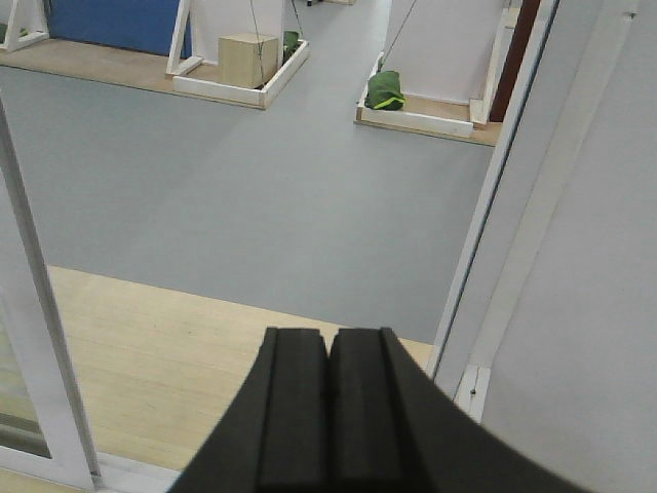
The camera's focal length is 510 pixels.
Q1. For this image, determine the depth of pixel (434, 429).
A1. 0.08 m.

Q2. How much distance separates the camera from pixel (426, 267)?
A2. 1.75 m.

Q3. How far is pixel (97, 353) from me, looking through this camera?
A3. 1.31 m.

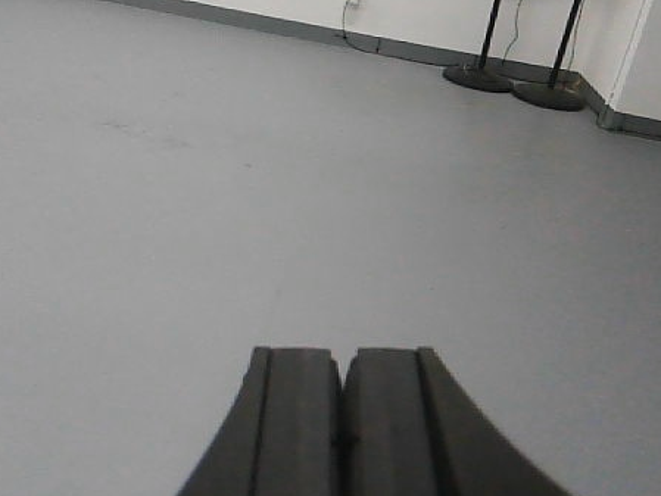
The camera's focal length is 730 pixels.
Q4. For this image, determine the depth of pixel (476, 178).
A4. 2.71 m.

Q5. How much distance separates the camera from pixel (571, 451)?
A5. 1.48 m.

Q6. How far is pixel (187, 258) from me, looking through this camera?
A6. 1.88 m.

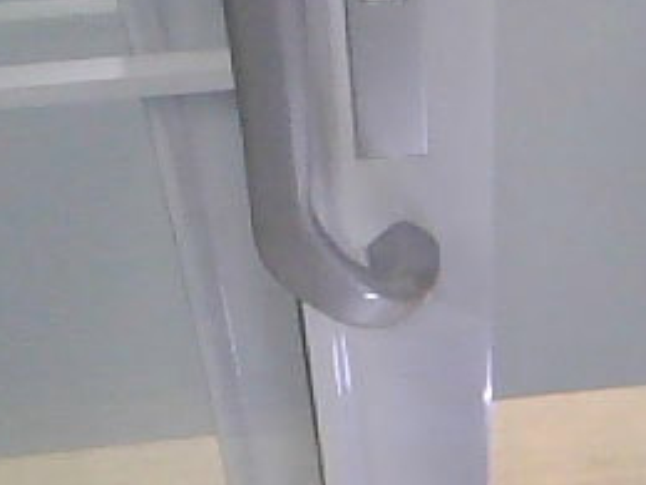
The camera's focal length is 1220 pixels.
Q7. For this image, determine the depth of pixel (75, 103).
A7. 0.44 m.

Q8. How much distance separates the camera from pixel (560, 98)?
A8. 1.87 m.

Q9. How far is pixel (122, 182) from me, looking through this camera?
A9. 0.46 m.

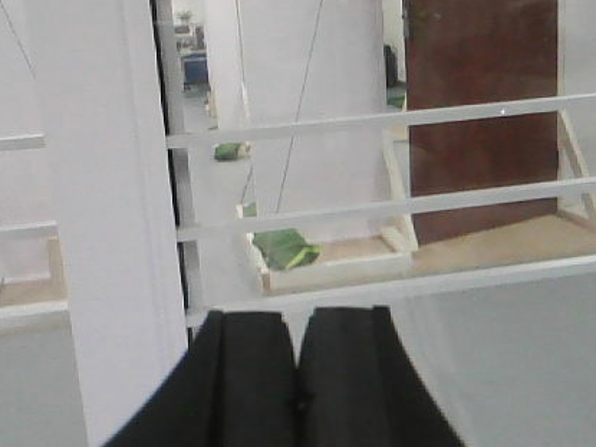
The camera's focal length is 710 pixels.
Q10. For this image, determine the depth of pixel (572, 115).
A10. 0.52 m.

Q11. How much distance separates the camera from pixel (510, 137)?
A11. 0.52 m.

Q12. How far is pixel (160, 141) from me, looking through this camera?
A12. 0.47 m.

